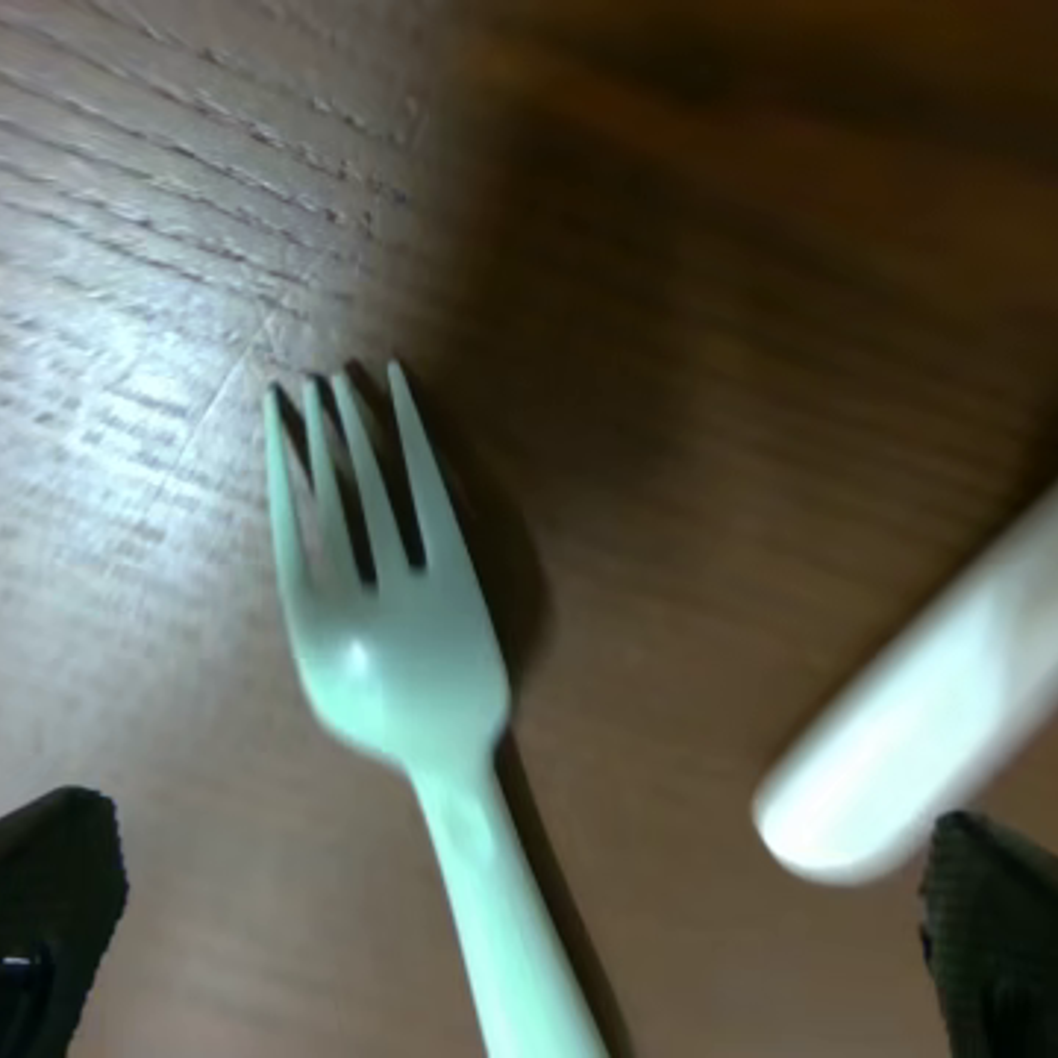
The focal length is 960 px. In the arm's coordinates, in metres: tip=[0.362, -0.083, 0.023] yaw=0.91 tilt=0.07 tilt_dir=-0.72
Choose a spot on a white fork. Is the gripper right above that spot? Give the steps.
White fork: at (389, 636)
Where the gripper would land: (515, 699)
Error right in the image ≈ -0.015 m
Error up in the image ≈ 0.010 m
Image right, in the arm's axes = (cos(yaw), sin(yaw)) = (cos(0.91), sin(0.91)) = (0.614, 0.790)
Image up, in the arm's axes = (-sin(yaw), cos(yaw)) = (-0.790, 0.614)
Move = error right * image right + error up * image up = -0.015 * (0.614, 0.790) + 0.010 * (-0.790, 0.614) = (-0.017, -0.006) m
Goal = tip + move = (0.362, -0.083) + (-0.017, -0.006) = (0.345, -0.089) m
Distance to move = sqrt((-0.017)^2 + (-0.006)^2) = 0.018 m
Lined up (within 0.02 m)? 0.018 < 0.02, so yes
